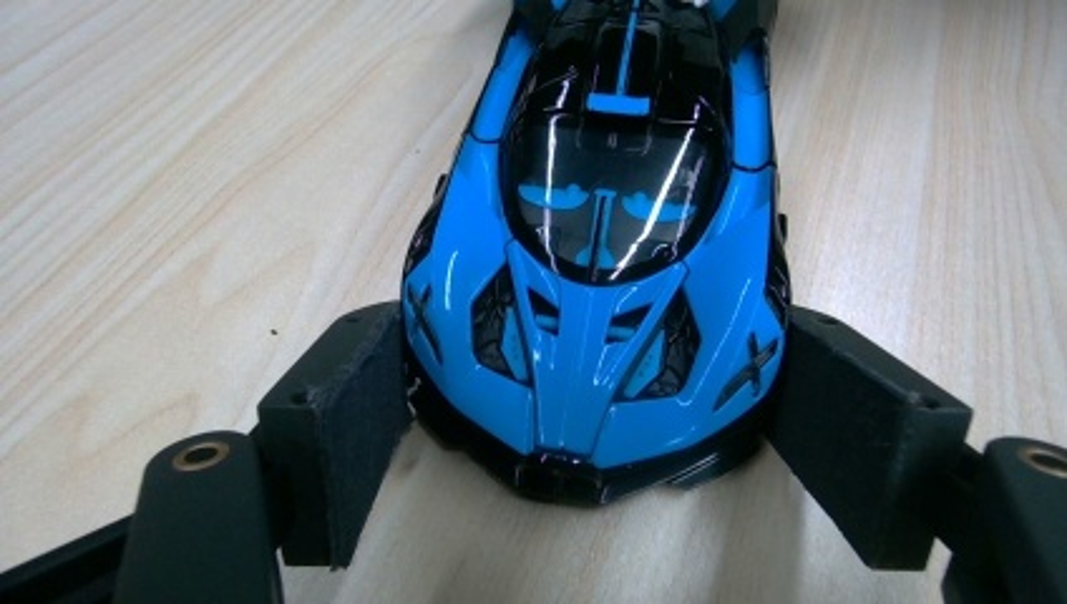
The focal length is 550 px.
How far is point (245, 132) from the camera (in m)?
0.152
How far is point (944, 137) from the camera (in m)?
0.140
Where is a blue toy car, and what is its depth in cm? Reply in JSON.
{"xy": [595, 295], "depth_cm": 8.4}
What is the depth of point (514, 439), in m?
0.089
